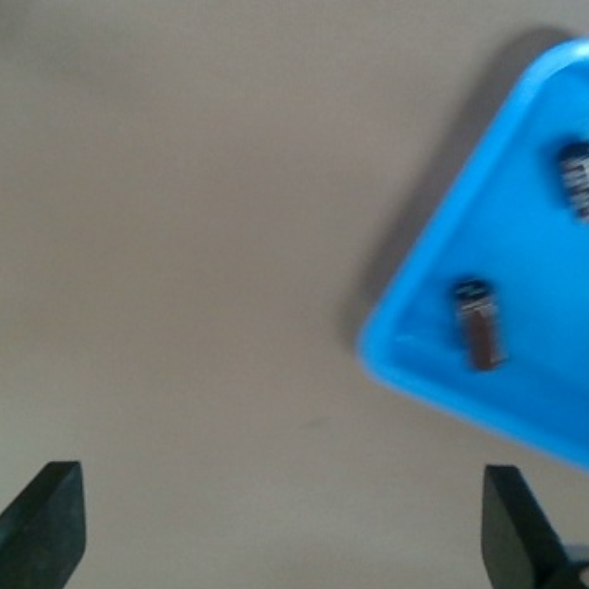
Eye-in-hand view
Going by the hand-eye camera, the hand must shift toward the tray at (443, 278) up.
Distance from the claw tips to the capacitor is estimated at 318mm.
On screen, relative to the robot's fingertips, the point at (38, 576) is lower.
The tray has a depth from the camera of 479mm.
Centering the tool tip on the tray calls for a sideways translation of 93mm right.
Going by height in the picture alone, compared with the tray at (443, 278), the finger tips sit lower.
